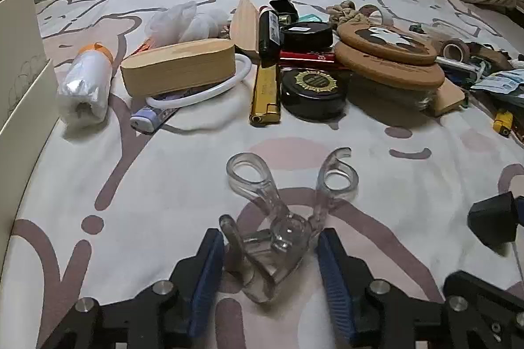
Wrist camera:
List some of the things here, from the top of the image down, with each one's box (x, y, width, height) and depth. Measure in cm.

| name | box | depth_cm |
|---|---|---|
| round wooden coaster | [337, 22, 101, 44] | 19.5 |
| wooden brush | [120, 39, 116, 58] | 16.4 |
| round wooden coaster | [334, 42, 111, 48] | 16.8 |
| white plastic ring | [146, 53, 105, 56] | 20.0 |
| yellow lighter | [250, 63, 30, 63] | 17.7 |
| black tape measure | [281, 69, 66, 53] | 17.5 |

